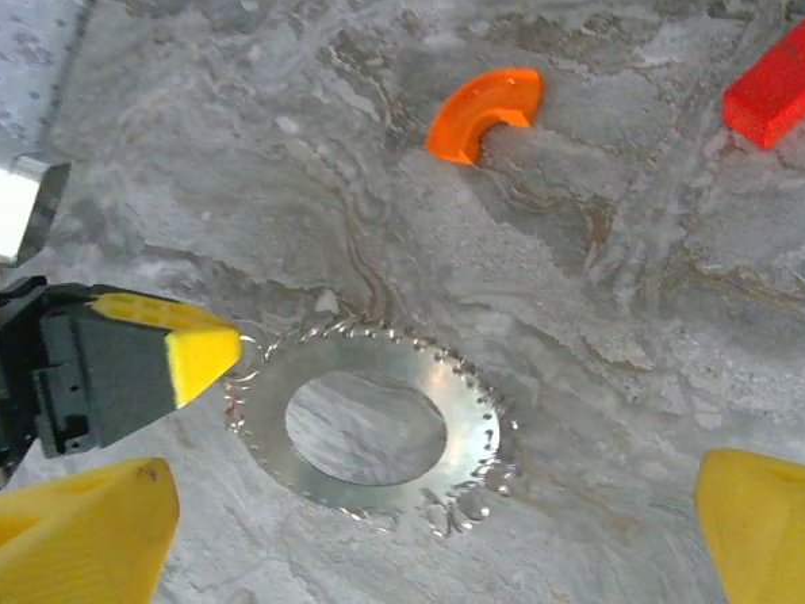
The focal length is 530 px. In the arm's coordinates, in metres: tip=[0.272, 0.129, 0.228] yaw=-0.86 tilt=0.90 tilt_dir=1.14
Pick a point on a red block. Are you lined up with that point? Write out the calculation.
Red block: at (800, 72)
Going straight down, the gripper lands at: (629, 472)
Error right in the image ≈ 0.110 m
Error up in the image ≈ 0.181 m
Image right, in the arm's axes = (cos(yaw), sin(yaw)) = (cos(-0.86), sin(-0.86)) = (0.652, -0.758)
Image up, in the arm's axes = (-sin(yaw), cos(yaw)) = (0.758, 0.652)
Move = error right × image right + error up × image up = 0.110 × (0.652, -0.758) + 0.181 × (0.758, 0.652) = (0.209, 0.035) m
New position = tip + move = (0.272, 0.129) + (0.209, 0.035) = (0.481, 0.164) m
Length of the move = √(0.209² + 0.035²) = 0.212 m
Lined up (within 0.02 m)? 0.212 ≥ 0.02, so no
